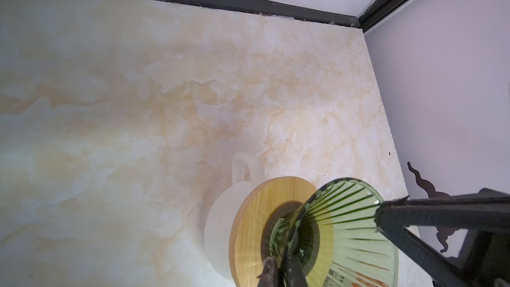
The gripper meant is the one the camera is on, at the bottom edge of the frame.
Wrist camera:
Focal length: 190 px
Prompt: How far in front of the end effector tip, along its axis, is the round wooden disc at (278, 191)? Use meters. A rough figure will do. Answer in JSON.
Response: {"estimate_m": 0.07}

